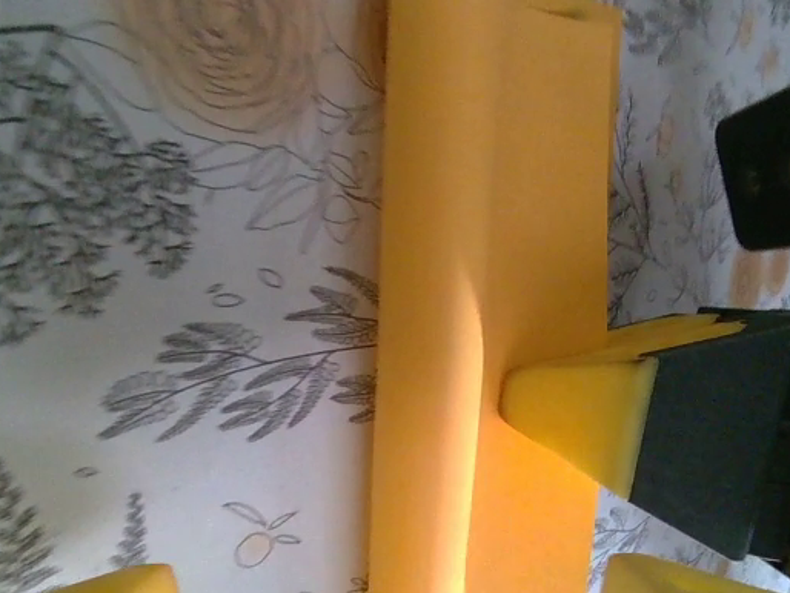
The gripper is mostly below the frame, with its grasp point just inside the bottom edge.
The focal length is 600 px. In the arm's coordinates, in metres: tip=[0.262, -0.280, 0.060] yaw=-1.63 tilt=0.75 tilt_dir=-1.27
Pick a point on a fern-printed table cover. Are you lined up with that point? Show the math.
Fern-printed table cover: pixel (132, 185)
Spot straight below the gripper: (251, 501)
Gap right in the picture ≈ -0.019 m
Gap up in the picture ≈ 0.063 m
Picture right, in the arm's axes = (cos(yaw), sin(yaw)) = (cos(-1.63), sin(-1.63)) = (-0.059, -0.998)
Picture up, in the arm's axes = (-sin(yaw), cos(yaw)) = (0.998, -0.059)
Move = gap right × picture right + gap up × picture up = -0.019 × (-0.059, -0.998) + 0.063 × (0.998, -0.059) = (0.064, 0.015) m
Goal = tip + move = (0.262, -0.280) + (0.064, 0.015) = (0.326, -0.265) m
Length of the move = √(0.064² + 0.015²) = 0.066 m
Lined up (within 0.02 m)? 0.066 ≥ 0.02, so no
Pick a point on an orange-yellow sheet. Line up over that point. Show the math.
Orange-yellow sheet: pixel (501, 85)
Spot straight below the gripper: (251, 501)
Gap right in the picture ≈ 0.058 m
Gap up in the picture ≈ 0.087 m
Picture right, in the arm's axes = (cos(yaw), sin(yaw)) = (cos(-1.63), sin(-1.63)) = (-0.059, -0.998)
Picture up, in the arm's axes = (-sin(yaw), cos(yaw)) = (0.998, -0.059)
Move = gap right × picture right + gap up × picture up = 0.058 × (-0.059, -0.998) + 0.087 × (0.998, -0.059) = (0.083, -0.063) m
Goal = tip + move = (0.262, -0.280) + (0.083, -0.063) = (0.345, -0.343) m
Length of the move = √(0.083² + (-0.063)²) = 0.104 m
Lined up to begin with (within 0.02 m)? 0.104 ≥ 0.02, so no
